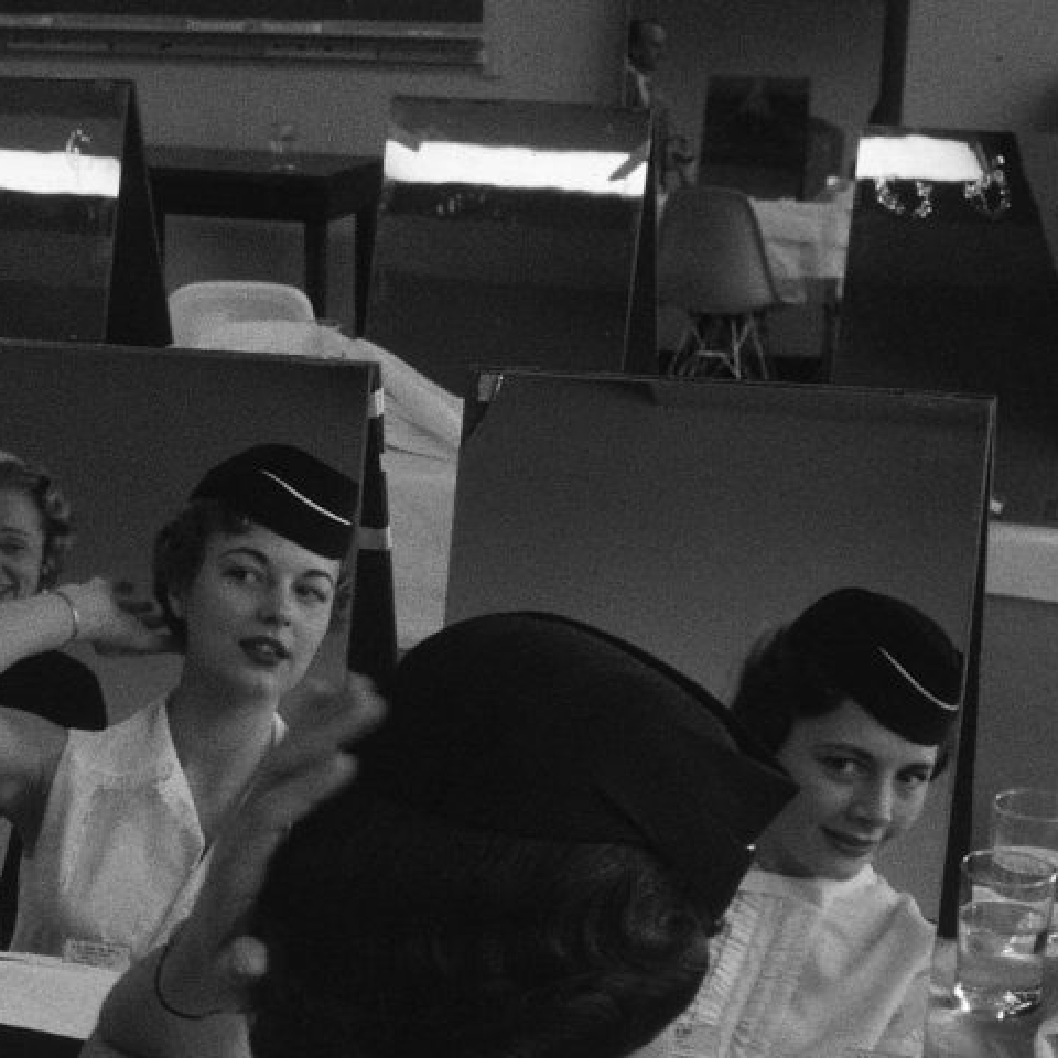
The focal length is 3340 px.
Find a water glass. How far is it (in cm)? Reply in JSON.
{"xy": [1001, 931], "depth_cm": 241.1}
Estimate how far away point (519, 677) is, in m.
1.757
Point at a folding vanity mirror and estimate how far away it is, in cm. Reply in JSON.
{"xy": [730, 543], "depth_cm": 238.2}
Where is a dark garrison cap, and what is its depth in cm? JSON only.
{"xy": [571, 746], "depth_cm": 172.8}
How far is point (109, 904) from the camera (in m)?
2.519
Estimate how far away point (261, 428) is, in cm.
250.1
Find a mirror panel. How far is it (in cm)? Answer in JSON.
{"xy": [117, 519], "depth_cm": 254.0}
